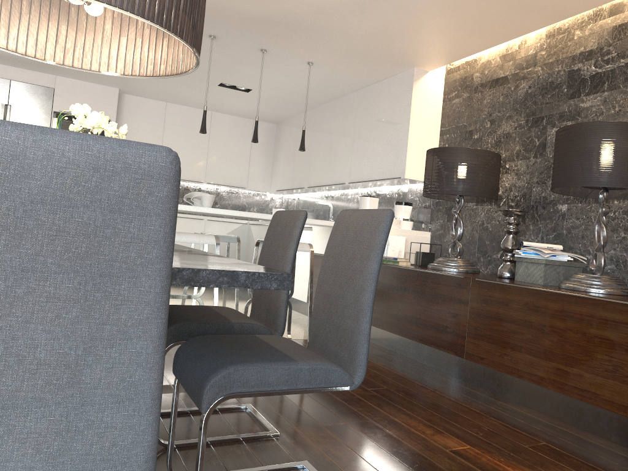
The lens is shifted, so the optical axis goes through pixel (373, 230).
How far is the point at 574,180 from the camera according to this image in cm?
299

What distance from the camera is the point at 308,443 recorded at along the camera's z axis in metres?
2.23

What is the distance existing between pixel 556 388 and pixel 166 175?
2594 millimetres

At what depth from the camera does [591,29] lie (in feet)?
12.3

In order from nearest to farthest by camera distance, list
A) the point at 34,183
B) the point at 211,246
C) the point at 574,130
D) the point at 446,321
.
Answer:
the point at 34,183 < the point at 574,130 < the point at 446,321 < the point at 211,246

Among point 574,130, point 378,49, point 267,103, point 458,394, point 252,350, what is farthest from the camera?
point 267,103

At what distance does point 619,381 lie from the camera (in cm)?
255

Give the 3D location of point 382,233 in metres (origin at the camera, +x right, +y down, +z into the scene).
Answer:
(0.03, 0.01, 1.71)

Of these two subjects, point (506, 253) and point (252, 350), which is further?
point (506, 253)

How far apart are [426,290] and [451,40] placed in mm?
1981

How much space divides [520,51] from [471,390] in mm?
2678

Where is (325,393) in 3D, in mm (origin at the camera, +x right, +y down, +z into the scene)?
(-262, 899, 2971)

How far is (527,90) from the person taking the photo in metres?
4.21

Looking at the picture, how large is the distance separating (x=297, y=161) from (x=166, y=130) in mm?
1849

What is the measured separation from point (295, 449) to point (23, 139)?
1.77 meters

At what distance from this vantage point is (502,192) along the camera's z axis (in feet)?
14.3

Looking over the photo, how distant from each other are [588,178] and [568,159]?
17 centimetres

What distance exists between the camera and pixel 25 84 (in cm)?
633

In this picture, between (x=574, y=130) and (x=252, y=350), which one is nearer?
(x=252, y=350)

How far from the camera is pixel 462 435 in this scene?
8.21 ft

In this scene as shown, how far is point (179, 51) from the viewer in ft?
5.84

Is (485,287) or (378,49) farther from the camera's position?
(378,49)

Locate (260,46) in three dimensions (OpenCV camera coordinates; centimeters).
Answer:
(-100, -164, 481)
